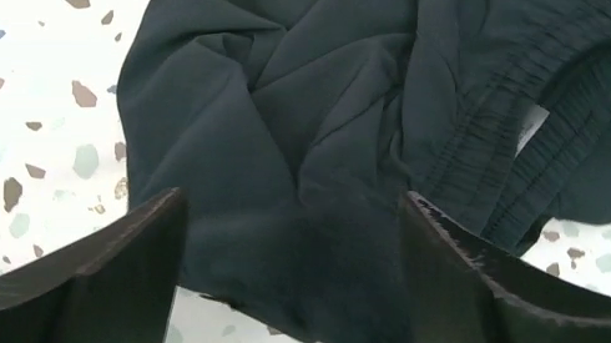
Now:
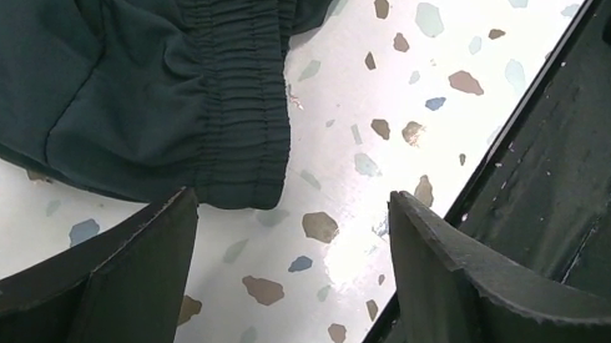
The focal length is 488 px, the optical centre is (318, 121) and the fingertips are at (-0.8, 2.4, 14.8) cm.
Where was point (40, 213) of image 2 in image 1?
[218, 332]
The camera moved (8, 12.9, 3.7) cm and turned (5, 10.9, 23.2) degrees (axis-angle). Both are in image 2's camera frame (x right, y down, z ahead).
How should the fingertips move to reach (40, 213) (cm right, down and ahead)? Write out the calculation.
Match in image 1: (218, 332)
Lens distortion: small
With the camera's turn undone = (218, 332) rotated by (-5, -10.9, -23.2) degrees = (223, 438)
Parallax in y = 438 - 213 = 225 px
Pixels from centre = 438 - 121 = 317 px
Depth = (focal length * move down - pixels from centre * move ahead) / parallax = (488 * 12.9 - 317 * 3.7) / 225 = (6295.2 - 1172.9) / 225 = 5122.3 / 225 = 22.8 cm
Right of the camera ≈ -13.2 cm
Down from the camera ≈ 4.4 cm
Offset = (right, down, depth) - fingertips = (-13.2, 4.4, 22.8) - (-0.8, 2.4, 14.8) = (-12.4, 2.0, 8.0) cm
Would closing now pinch that exact spot? no
